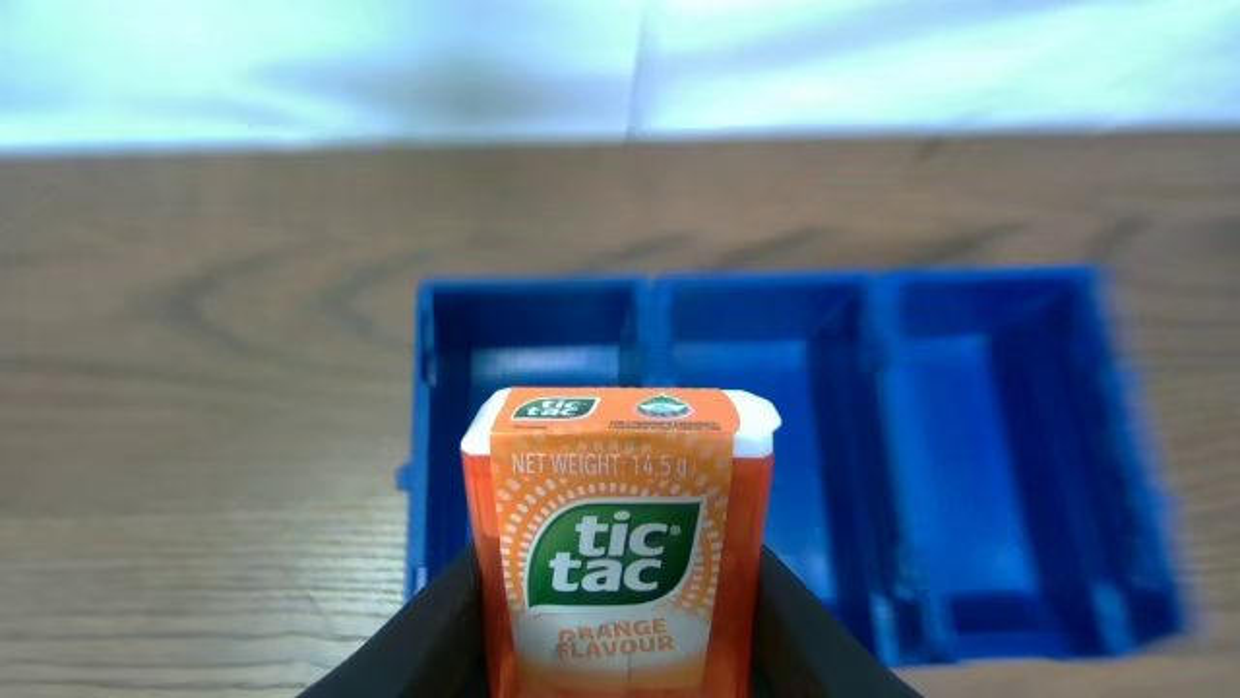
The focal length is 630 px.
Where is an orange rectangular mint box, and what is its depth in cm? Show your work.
Location: (617, 474)
Opposite edges: (475, 542), (760, 542)
Span in pixels = 760 − 475 = 285 px
Physical span ≈ 3.3 cm
Distance = focal length × physical span ÷ span in pixels = 630 × 3.3 ÷ 285 = 7.3 cm
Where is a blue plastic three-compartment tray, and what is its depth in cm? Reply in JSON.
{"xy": [965, 514], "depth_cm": 32.0}
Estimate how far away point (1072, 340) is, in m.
0.275
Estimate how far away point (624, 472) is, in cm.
6.9
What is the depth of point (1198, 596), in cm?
32.2
